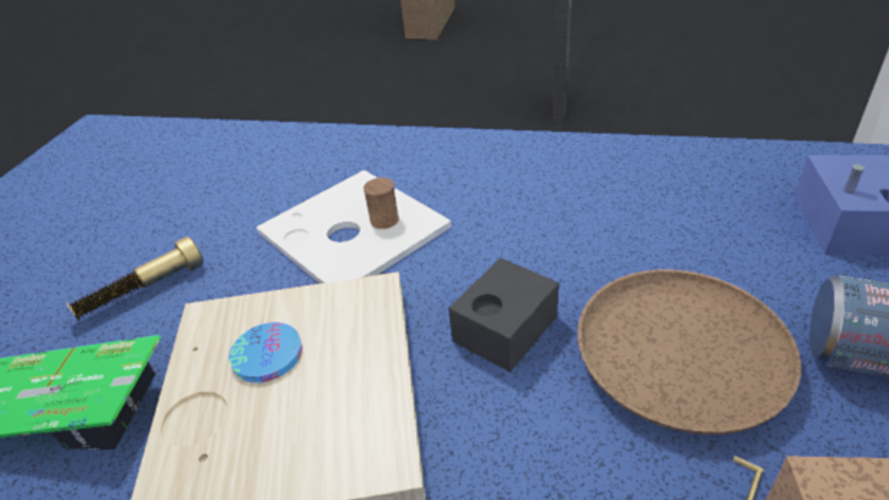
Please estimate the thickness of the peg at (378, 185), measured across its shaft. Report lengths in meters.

0.030

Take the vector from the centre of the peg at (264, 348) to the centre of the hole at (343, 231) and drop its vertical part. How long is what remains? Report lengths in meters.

0.172

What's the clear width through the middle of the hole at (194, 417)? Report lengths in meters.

0.045

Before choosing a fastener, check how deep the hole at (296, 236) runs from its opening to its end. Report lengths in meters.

0.003

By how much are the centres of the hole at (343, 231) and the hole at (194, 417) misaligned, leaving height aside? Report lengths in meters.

0.234

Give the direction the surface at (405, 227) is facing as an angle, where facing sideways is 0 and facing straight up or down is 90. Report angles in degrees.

89

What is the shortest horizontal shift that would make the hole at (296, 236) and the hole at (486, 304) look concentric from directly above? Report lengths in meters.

0.230

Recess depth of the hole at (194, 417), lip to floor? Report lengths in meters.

0.004

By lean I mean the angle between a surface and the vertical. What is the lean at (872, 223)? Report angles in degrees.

0

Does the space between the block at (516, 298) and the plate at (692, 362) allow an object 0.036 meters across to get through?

no

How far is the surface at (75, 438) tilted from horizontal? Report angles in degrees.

90

